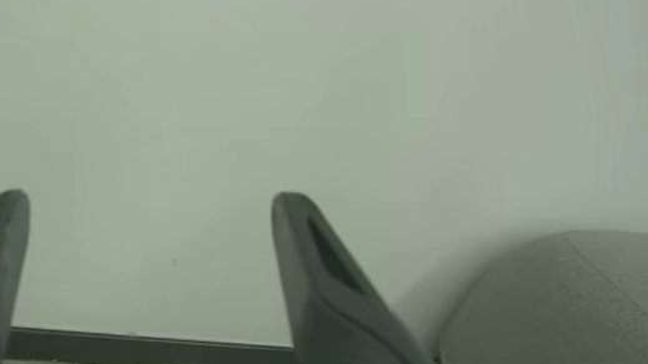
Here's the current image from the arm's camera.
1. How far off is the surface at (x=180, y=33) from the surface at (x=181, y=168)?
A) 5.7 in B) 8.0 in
A
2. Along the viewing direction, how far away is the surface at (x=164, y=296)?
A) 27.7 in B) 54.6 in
A
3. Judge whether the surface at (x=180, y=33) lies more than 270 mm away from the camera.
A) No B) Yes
B
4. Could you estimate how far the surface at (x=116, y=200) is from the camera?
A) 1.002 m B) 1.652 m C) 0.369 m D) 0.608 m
D
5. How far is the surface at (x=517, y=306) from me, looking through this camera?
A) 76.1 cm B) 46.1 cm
A
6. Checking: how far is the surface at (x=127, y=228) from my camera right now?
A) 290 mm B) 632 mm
B
